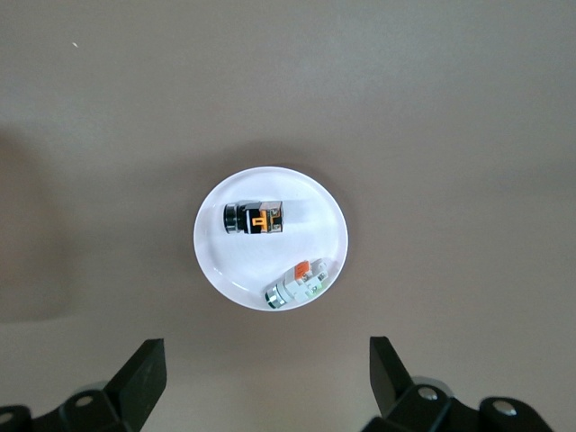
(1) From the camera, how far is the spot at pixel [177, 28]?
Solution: 36.4 centimetres
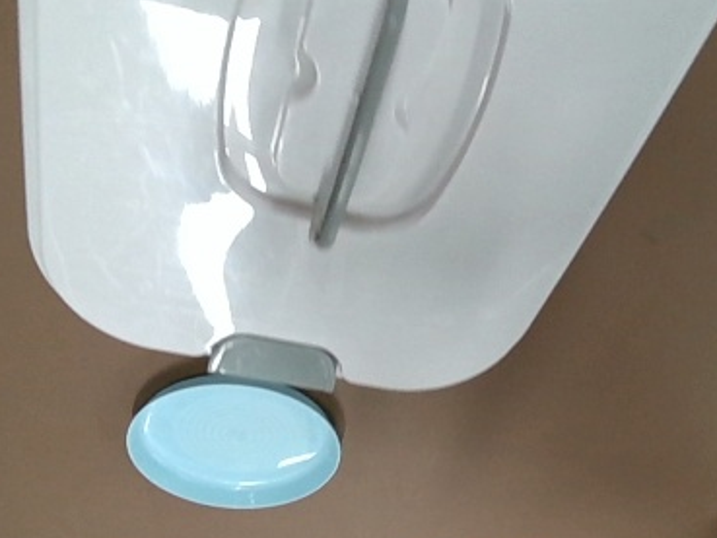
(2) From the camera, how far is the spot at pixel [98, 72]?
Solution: 28.7 centimetres
